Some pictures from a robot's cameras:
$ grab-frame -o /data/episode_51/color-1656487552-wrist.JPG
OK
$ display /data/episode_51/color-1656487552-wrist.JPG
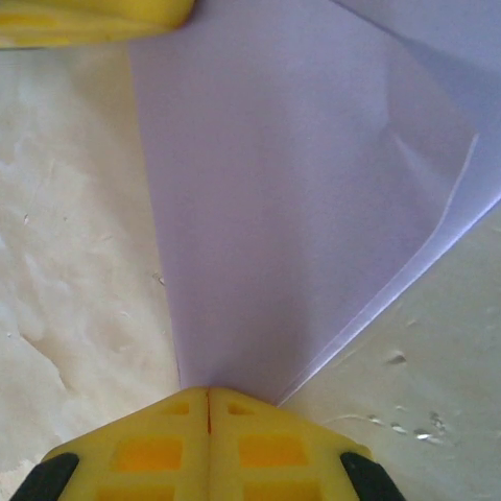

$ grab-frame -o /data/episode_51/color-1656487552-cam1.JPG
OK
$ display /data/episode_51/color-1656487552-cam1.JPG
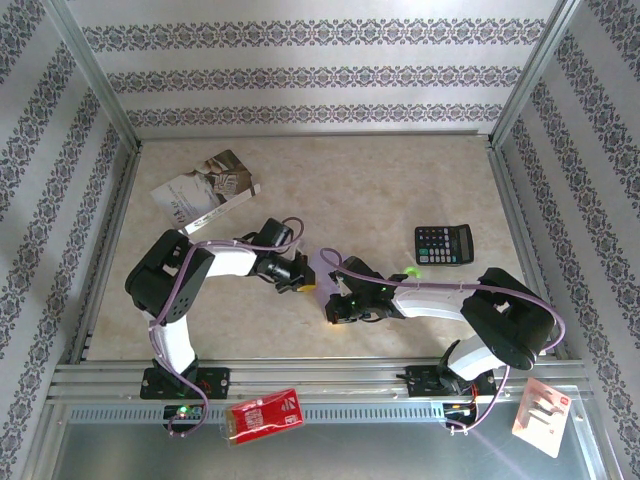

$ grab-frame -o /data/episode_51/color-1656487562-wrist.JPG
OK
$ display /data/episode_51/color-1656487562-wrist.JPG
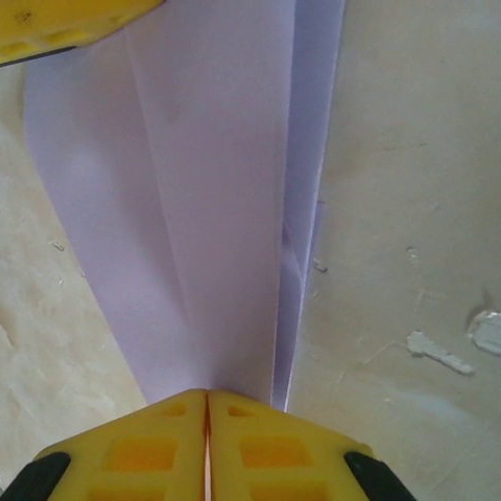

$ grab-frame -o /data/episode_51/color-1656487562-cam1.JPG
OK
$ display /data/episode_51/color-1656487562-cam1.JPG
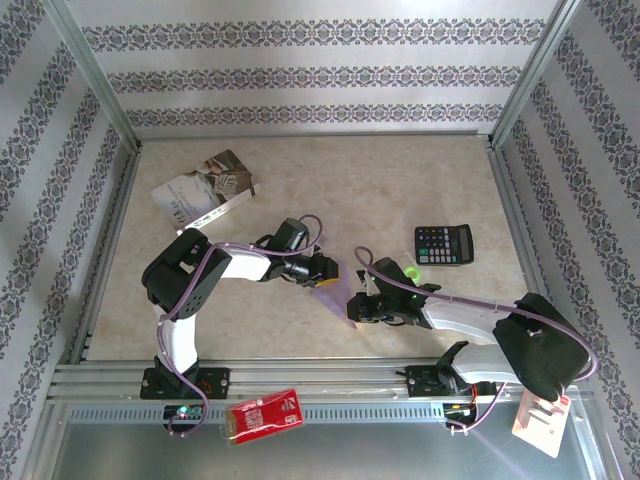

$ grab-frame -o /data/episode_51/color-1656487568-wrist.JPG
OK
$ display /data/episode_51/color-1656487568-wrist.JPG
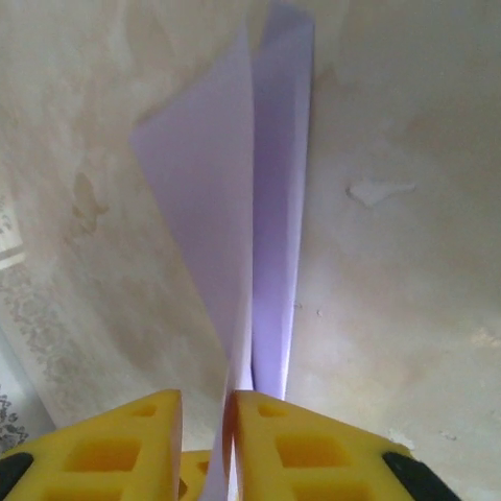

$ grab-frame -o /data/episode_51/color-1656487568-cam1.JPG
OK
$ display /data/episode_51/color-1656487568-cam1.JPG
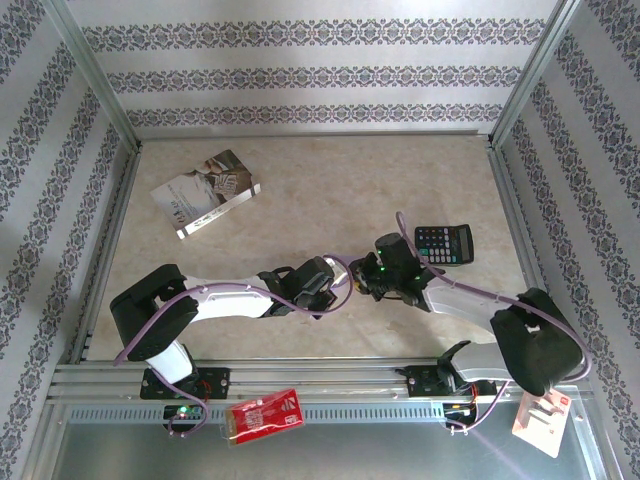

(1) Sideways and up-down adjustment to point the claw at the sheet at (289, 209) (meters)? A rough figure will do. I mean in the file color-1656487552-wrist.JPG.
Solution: Right by 0.01 metres, up by 0.05 metres
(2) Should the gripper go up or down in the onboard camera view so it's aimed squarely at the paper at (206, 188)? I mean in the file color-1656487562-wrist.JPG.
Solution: Up
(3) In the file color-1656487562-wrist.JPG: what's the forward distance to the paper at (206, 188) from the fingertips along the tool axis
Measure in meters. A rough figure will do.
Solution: 0.02 metres
